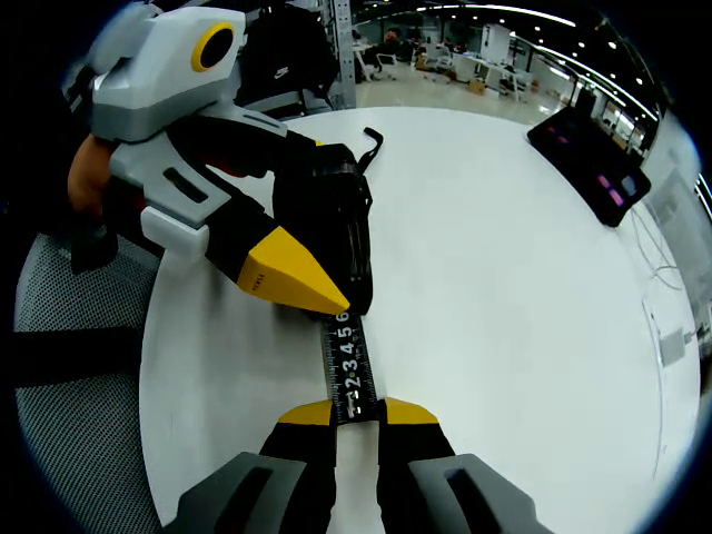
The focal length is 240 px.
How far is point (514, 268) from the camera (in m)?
0.159
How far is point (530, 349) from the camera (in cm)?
12.9
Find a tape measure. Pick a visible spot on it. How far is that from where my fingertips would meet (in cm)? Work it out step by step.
Where the fingertips would meet: pixel (364, 391), depth ≈ 12.5 cm
Tape measure: pixel (347, 364), depth ≈ 11.4 cm
Ahead = object depth - fingertip depth = 11.4 - 12.5 = -1.1 cm
Right of the fingertips ≈ -0.9 cm
Down from the fingertips ≈ -2.1 cm
Distance = √(ahead² + right² + down²) = √((-1.1)² + (-0.9)² + (-2.1)²) = 2.5 cm
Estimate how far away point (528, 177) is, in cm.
22.0
